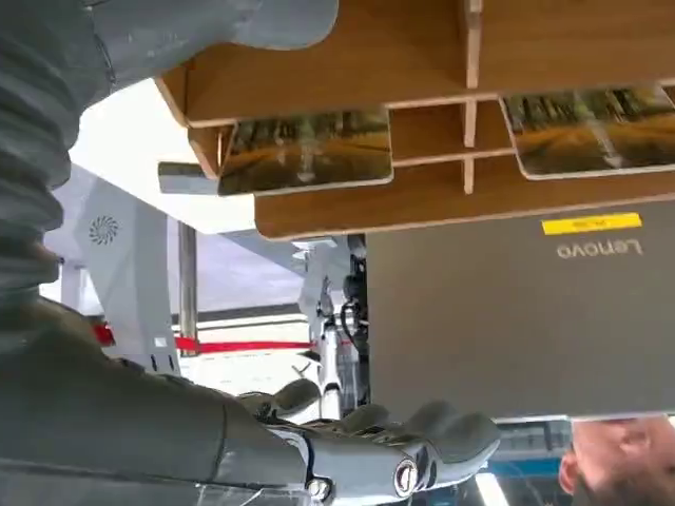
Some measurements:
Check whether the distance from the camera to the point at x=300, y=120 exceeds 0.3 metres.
No.
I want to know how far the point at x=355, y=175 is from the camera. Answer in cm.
Maybe 14.7 centimetres.
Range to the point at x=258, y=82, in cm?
It's 16.5 centimetres away.
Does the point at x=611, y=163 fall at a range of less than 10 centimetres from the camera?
No.
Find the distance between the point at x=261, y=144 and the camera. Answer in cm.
Approximately 16.3 centimetres.
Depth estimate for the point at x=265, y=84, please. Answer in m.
Depth: 0.164 metres.
